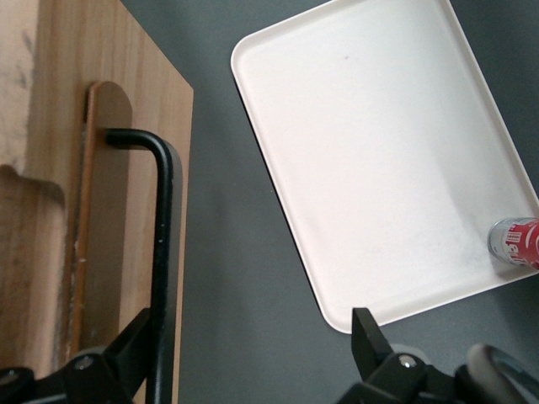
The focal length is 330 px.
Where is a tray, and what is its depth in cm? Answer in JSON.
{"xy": [396, 167], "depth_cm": 38.7}
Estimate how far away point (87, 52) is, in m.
0.142
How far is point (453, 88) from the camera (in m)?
0.382
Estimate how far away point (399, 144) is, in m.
0.387
